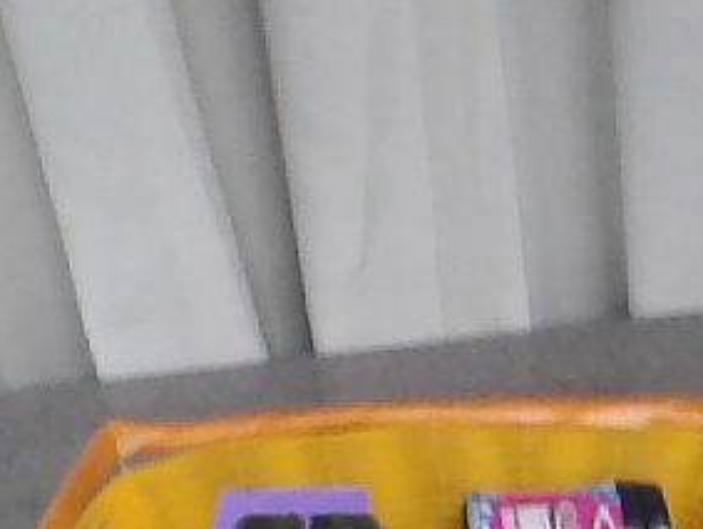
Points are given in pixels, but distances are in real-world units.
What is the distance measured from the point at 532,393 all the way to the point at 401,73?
0.597 feet

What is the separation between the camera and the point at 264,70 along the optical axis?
26.19 inches

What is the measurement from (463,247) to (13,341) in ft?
0.921

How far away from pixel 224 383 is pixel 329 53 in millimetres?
197

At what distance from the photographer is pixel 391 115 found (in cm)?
64.5

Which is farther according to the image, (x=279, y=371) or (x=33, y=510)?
(x=279, y=371)

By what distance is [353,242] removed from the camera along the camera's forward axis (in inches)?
26.79

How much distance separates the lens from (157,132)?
2.134 feet

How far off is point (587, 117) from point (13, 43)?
0.310 m

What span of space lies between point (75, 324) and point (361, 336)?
175 mm

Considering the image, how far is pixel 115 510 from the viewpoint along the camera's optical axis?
0.515 metres

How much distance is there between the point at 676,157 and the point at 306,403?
0.237 meters

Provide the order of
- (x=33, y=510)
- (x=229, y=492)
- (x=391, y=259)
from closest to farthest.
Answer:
1. (x=229, y=492)
2. (x=33, y=510)
3. (x=391, y=259)

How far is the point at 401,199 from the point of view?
0.668 metres

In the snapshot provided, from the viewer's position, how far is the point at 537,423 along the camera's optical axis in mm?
526

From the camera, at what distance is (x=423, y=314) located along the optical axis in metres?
0.703

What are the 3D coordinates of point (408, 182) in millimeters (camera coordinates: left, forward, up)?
(-31, 664, 44)

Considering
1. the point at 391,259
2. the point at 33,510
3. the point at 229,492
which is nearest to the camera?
the point at 229,492

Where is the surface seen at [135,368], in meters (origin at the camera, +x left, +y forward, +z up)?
(0.129, 0.721, -0.062)

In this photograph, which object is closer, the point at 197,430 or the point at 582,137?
the point at 197,430

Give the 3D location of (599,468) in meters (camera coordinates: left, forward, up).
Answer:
(-0.106, 0.523, -0.087)

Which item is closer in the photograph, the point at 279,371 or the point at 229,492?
the point at 229,492

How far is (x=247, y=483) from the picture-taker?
1.752 feet
